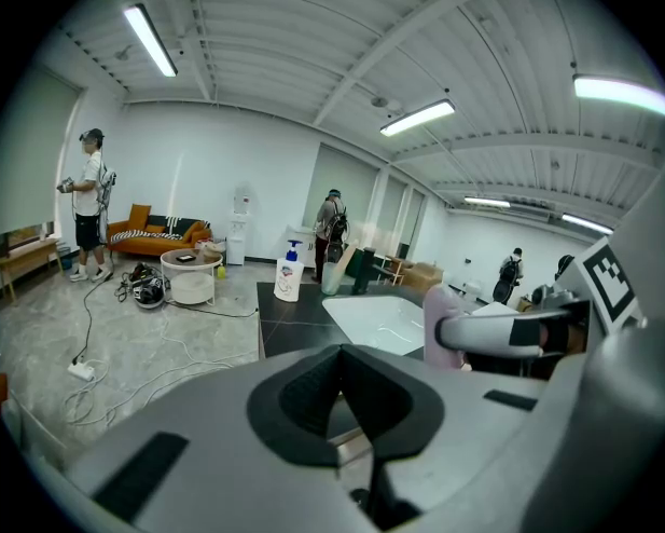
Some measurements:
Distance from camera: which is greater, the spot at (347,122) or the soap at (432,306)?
spot at (347,122)
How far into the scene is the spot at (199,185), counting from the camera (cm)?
197.5
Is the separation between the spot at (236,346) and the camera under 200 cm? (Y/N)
Y
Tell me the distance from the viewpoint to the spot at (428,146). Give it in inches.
88.7
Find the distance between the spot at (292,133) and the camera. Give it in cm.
230.4
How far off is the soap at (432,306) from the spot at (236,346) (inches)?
49.9
